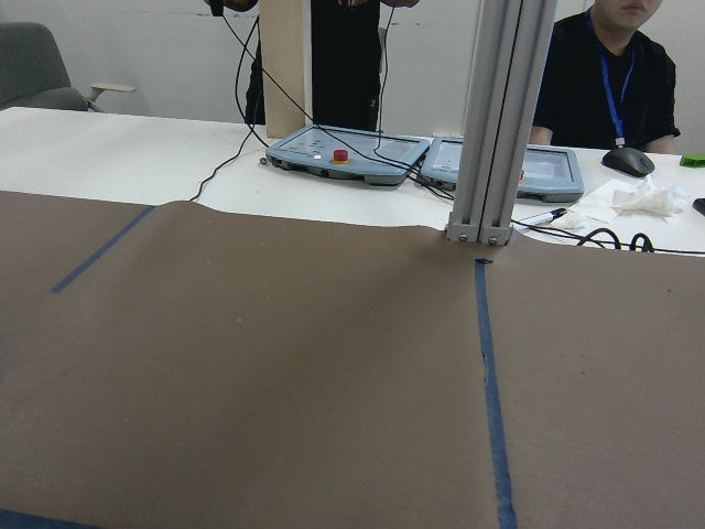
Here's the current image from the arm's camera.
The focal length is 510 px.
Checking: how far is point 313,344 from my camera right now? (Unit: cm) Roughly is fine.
43 cm.
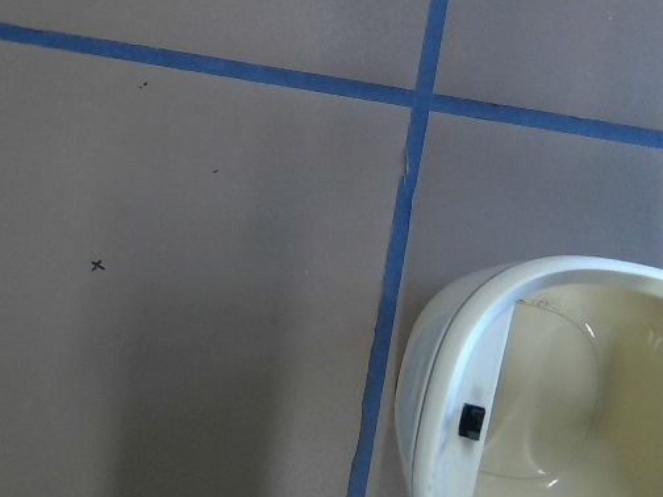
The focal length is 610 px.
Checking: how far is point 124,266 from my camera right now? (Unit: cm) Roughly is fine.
35 cm.
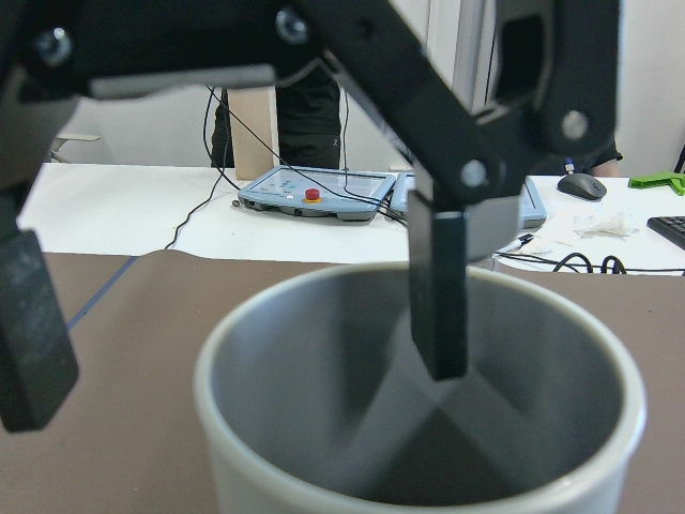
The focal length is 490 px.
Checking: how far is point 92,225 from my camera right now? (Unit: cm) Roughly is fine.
96 cm.
